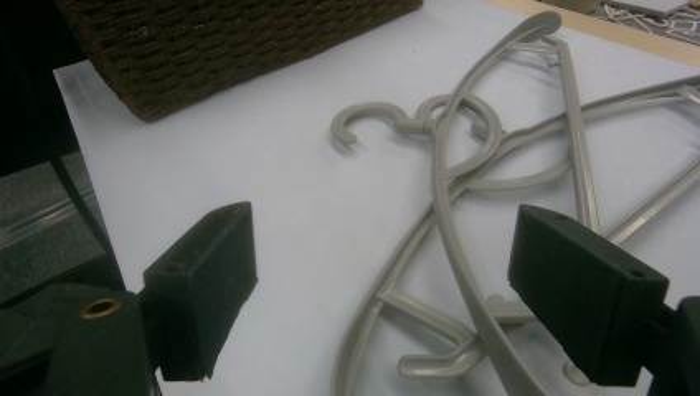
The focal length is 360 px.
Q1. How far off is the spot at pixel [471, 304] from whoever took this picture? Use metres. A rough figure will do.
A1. Approx. 0.17 metres

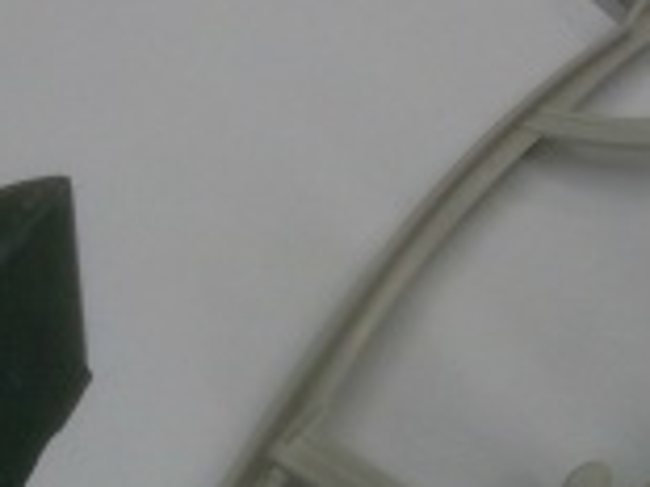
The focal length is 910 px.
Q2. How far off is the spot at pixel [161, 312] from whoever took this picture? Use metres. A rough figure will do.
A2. Approx. 0.21 metres

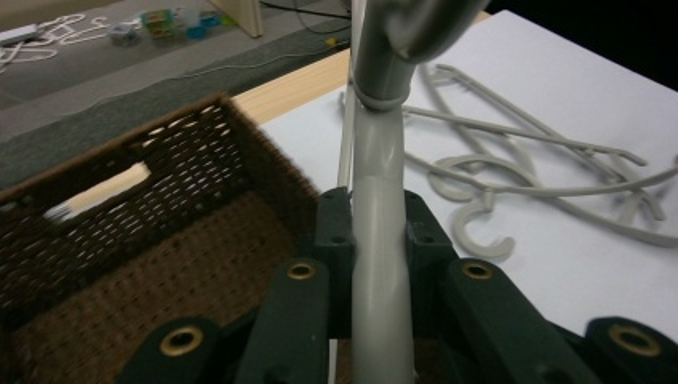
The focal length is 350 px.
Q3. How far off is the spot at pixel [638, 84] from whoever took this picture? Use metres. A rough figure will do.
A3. Approx. 0.55 metres

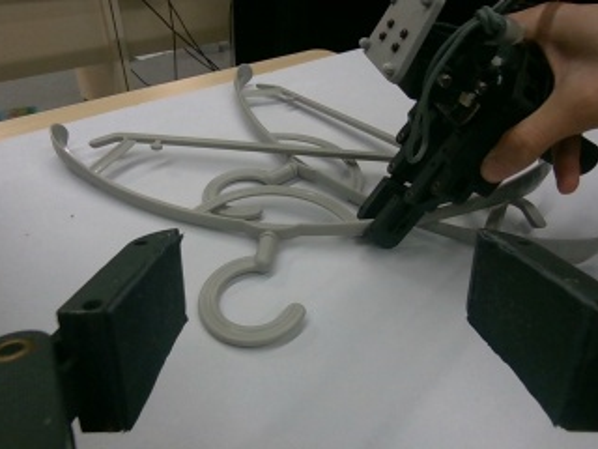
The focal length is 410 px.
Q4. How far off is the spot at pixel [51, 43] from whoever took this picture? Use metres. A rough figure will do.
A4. Approx. 1.40 metres

